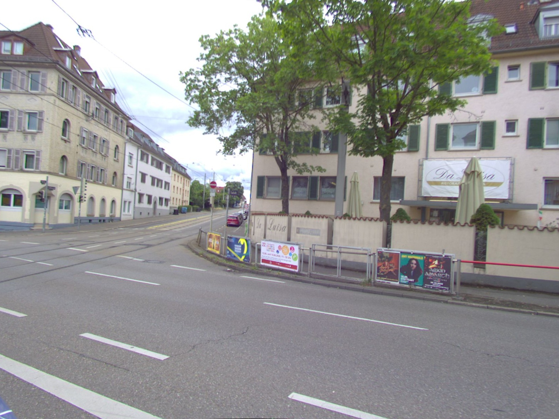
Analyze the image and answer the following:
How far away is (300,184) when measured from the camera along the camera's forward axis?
88.5 feet

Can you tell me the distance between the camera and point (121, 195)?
41.1 m

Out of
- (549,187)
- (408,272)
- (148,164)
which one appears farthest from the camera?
(148,164)

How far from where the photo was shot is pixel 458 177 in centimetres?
1946

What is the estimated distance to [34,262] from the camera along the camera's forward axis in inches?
437

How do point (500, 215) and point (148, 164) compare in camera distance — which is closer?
point (500, 215)

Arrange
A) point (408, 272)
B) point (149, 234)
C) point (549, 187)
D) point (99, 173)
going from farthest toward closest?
point (99, 173) > point (149, 234) > point (549, 187) > point (408, 272)

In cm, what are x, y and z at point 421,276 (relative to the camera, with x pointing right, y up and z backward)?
(361, -165, -924)

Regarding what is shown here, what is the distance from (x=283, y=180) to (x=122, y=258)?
1273 centimetres

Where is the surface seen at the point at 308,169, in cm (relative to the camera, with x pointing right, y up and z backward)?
(162, 220, -1987)

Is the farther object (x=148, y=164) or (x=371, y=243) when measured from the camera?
(x=148, y=164)

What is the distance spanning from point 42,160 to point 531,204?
106 ft

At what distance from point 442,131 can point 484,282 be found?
12105 mm

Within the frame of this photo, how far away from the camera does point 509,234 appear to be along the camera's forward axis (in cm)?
1006

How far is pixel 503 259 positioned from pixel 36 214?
3102 cm

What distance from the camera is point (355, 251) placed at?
1027cm

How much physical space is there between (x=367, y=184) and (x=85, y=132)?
1055 inches

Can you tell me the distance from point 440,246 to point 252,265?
6.30 m

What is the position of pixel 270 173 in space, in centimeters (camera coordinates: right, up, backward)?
(-65, 245, -2402)

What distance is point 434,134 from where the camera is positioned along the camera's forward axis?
66.8 ft

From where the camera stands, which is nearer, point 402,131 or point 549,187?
point 402,131

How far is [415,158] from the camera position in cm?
2064

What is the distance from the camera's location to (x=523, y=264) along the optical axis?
9.88 metres
